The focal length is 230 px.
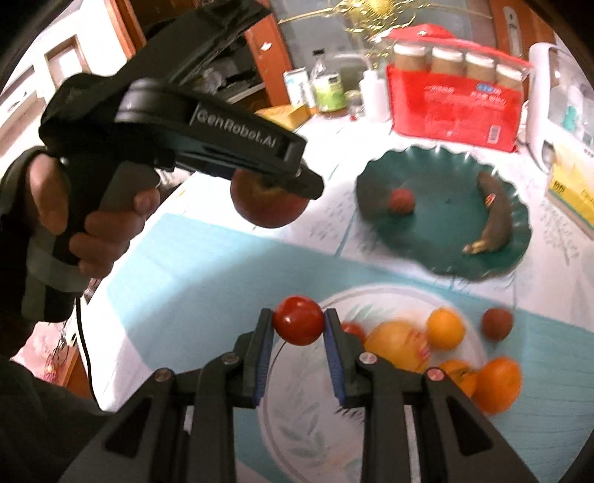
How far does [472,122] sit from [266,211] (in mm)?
428

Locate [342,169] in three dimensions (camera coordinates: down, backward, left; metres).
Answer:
(-0.142, -0.350, -0.073)

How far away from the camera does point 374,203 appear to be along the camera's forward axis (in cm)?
26.1

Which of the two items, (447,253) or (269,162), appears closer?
(269,162)

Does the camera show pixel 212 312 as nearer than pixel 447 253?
No

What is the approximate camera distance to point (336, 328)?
98 mm

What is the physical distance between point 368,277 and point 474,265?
0.374 ft

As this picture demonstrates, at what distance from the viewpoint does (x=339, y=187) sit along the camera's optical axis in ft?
1.05

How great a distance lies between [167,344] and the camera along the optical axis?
23.1 cm

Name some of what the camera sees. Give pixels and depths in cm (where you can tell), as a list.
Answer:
- darkened banana (493, 216)
- small tomato (298, 326): 10.8 cm
- white plate (294, 427): 15.0 cm
- red lychee (401, 201): 23.6 cm

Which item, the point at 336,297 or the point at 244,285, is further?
the point at 244,285

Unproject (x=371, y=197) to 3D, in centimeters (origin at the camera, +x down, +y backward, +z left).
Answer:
(-7.2, -26.5, -9.1)

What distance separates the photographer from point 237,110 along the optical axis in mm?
74

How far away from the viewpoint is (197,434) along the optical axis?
4.0cm

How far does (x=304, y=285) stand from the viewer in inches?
9.25

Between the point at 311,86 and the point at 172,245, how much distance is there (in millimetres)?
520

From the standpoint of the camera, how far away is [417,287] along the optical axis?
7.75 inches

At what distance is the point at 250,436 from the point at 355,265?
0.648 feet
